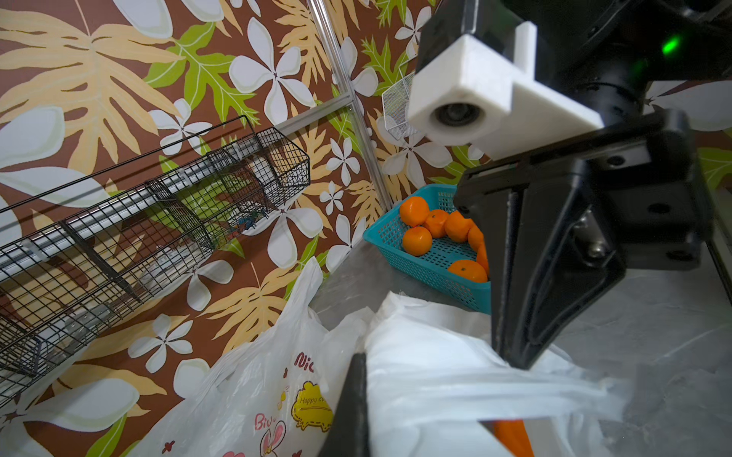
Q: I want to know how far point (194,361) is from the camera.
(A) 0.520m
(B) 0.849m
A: A
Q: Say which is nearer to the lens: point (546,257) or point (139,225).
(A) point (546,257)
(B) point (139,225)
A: A
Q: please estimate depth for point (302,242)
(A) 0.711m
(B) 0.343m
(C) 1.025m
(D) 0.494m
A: A
